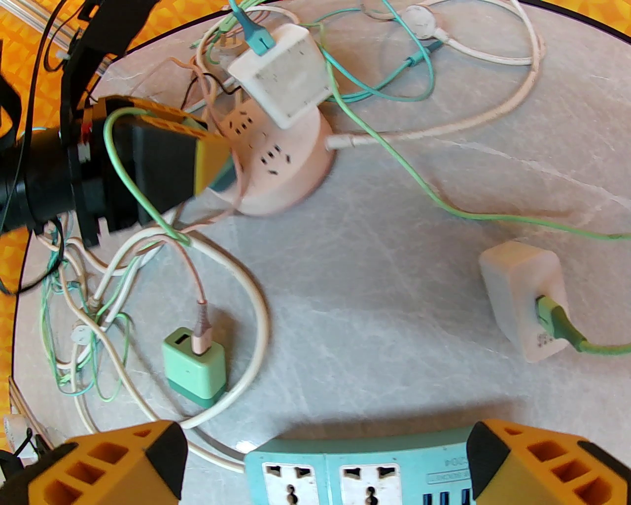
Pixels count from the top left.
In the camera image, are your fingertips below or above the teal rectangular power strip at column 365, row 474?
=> above
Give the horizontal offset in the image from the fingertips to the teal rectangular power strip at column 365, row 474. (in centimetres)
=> right by 2.3 cm
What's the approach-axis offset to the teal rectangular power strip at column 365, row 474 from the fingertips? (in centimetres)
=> about 2.9 cm
